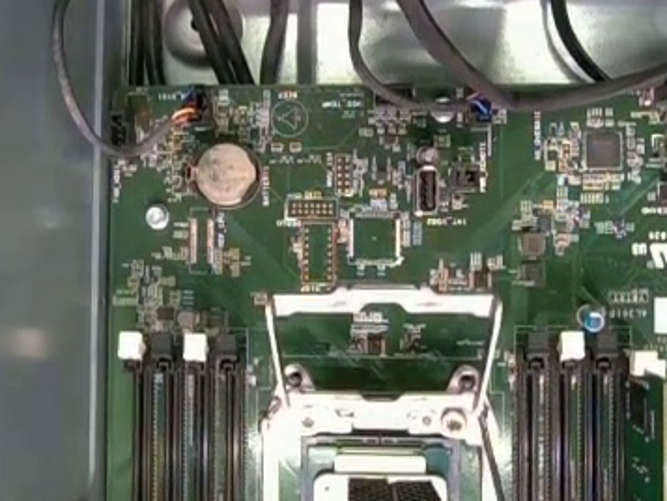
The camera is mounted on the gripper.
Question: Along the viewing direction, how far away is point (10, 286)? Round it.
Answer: From where the picture was taken, point (10, 286) is about 19 centimeters away.

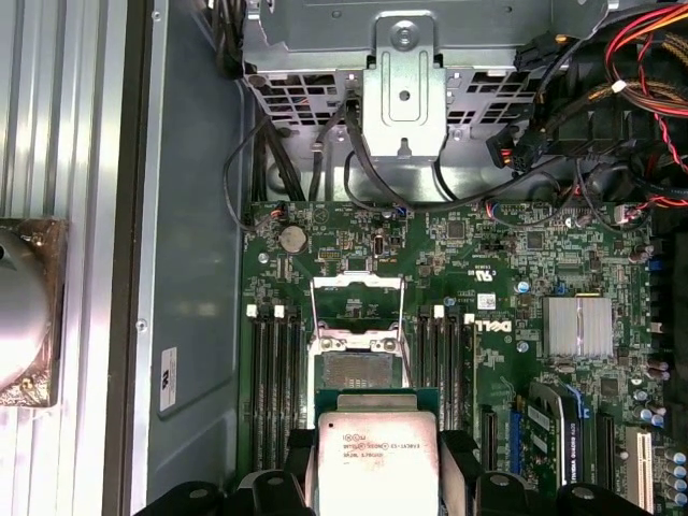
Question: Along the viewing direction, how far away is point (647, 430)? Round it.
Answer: From where the picture was taken, point (647, 430) is about 30 centimeters away.

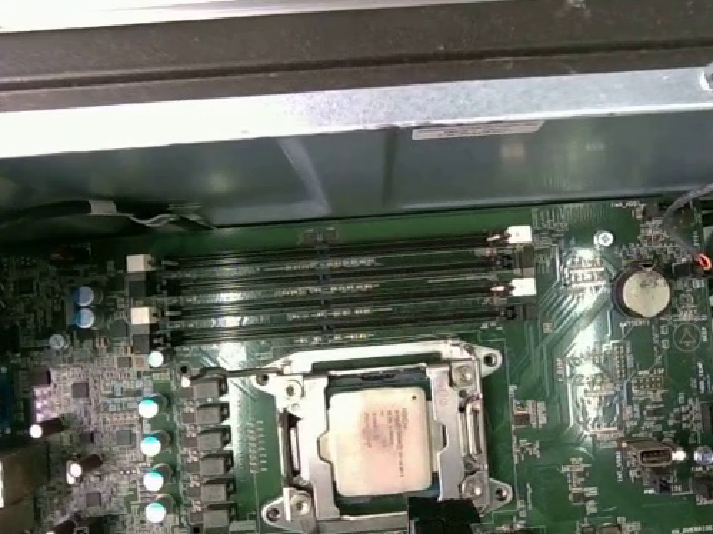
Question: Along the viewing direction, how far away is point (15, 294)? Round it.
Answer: From where the picture was taken, point (15, 294) is about 24 centimeters away.

